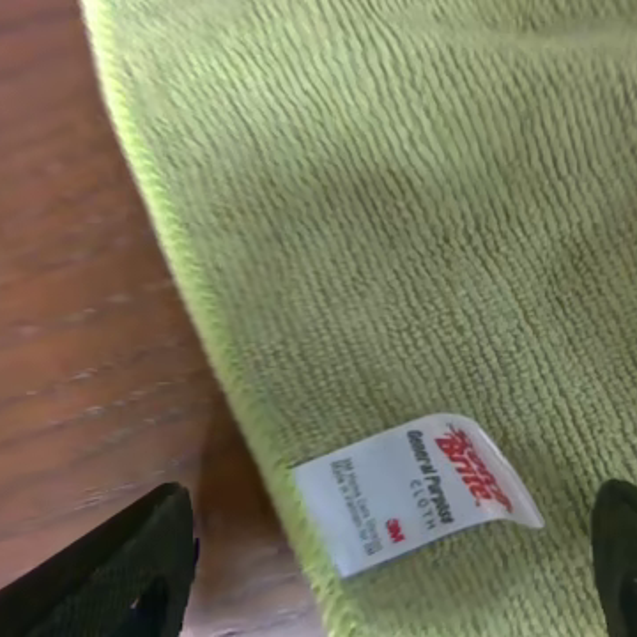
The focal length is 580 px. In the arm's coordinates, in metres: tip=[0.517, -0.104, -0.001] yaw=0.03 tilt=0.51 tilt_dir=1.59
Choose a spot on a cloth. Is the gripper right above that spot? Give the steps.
Cloth: at (565, 220)
Spot straight below the gripper: (384, 518)
Gap right in the picture ~ 0.032 m
Gap up in the picture ~ 0.053 m
Picture right, in the arm's axes = (cos(yaw), sin(yaw)) = (cos(0.03), sin(0.03)) = (1.000, 0.030)
Picture up, in the arm's axes = (-sin(yaw), cos(yaw)) = (-0.030, 1.000)
Move = gap right * picture right + gap up * picture up = 0.032 * (1.000, 0.030) + 0.053 * (-0.030, 1.000) = (0.030, 0.054) m
Target = tip + move = (0.517, -0.104) + (0.030, 0.054) = (0.547, -0.050) m
Length of the move = sqrt(0.030**2 + 0.054**2) = 0.062 m
Lined up (within 0.02 m)? 0.062 >= 0.02, so no
